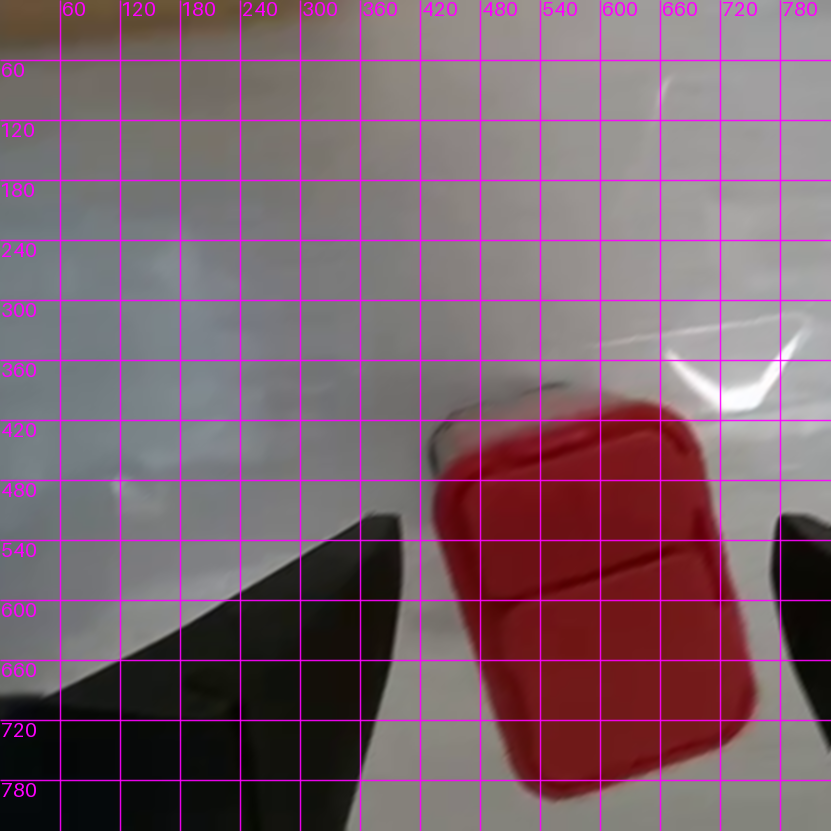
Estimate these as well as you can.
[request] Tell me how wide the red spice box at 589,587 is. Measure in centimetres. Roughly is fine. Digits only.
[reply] 4
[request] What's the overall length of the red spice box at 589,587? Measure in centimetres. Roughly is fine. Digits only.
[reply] 6
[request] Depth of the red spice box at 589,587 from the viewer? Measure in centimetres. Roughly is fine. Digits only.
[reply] 12
